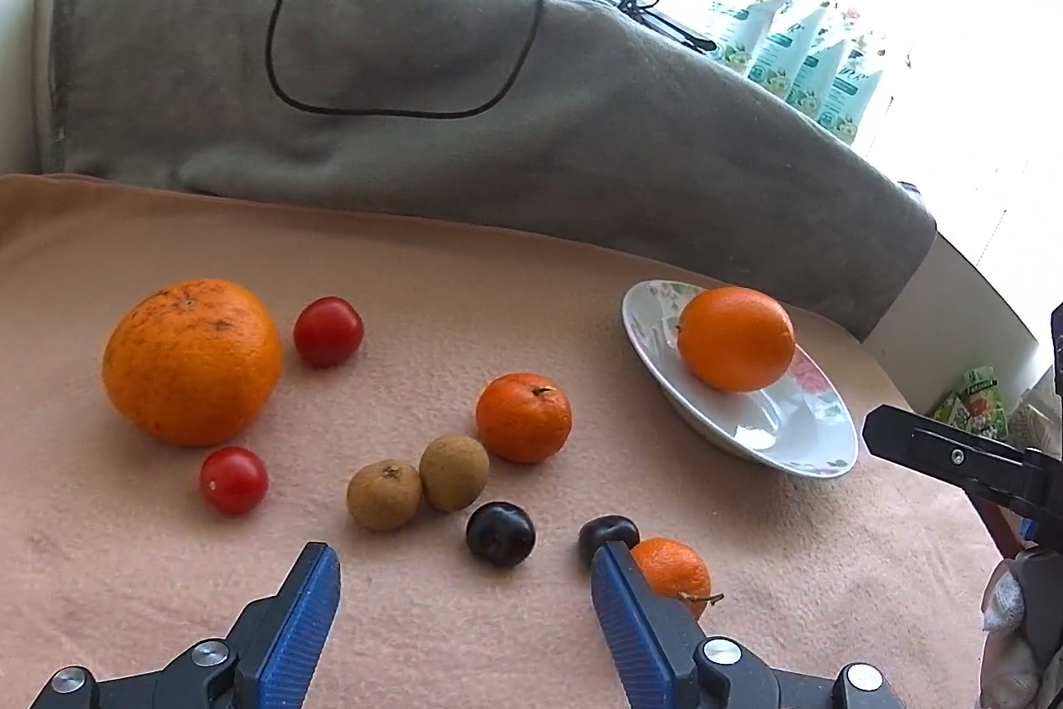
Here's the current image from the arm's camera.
Q1. If only the left half of the picture were kept, would the part of the plate at (794, 426) be cropped out?
A1. yes

Q2. Which way do you tap the rough orange at (524, 418), right or left in this view, to open the gap between it and the big orange at (190, 370)?
A2. right

Q3. In pixel coordinates, is x of the rough orange at (524, 418) minus x of the big orange at (190, 370) positive or negative?
A3. positive

